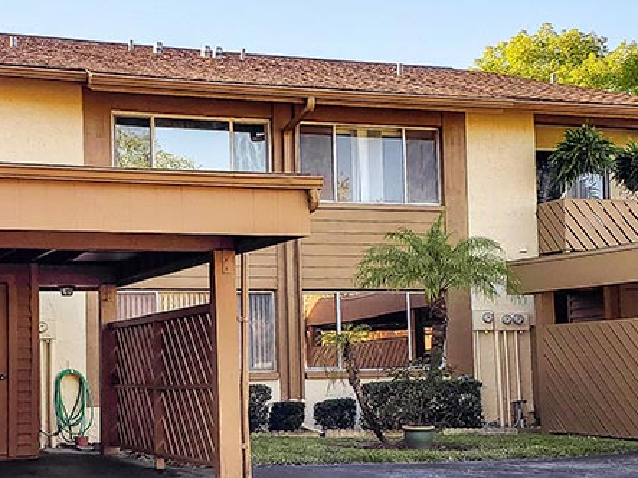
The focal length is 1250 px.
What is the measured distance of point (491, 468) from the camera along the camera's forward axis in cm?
1362

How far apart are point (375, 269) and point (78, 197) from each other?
8131mm

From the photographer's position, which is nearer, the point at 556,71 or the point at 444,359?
the point at 444,359

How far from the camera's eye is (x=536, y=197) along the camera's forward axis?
20.7 metres

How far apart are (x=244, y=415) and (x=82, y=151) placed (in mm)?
7815

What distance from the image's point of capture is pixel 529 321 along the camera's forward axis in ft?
66.3

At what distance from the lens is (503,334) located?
20.0 m

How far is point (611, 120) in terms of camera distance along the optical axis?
21.5m

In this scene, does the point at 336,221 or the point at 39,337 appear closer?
the point at 39,337

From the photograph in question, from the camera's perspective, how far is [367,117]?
19673 millimetres

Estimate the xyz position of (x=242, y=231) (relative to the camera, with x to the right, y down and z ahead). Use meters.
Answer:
(-0.65, -0.07, 10.58)

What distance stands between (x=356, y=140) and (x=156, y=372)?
750 cm

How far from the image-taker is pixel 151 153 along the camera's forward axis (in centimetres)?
1847

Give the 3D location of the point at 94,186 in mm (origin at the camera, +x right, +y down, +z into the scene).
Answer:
(-1836, -429, 10111)

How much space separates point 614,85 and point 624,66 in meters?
0.55

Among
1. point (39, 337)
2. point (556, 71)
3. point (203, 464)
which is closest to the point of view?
point (203, 464)

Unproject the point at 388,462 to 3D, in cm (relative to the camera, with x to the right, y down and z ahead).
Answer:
(78, 255, 1431)

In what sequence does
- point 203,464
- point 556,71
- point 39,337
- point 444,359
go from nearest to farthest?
1. point 203,464
2. point 39,337
3. point 444,359
4. point 556,71

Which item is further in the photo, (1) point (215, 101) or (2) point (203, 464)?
(1) point (215, 101)

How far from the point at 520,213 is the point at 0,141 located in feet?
27.7

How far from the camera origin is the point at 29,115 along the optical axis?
57.9ft

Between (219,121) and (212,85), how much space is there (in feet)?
3.40

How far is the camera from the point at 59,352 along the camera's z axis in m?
17.4
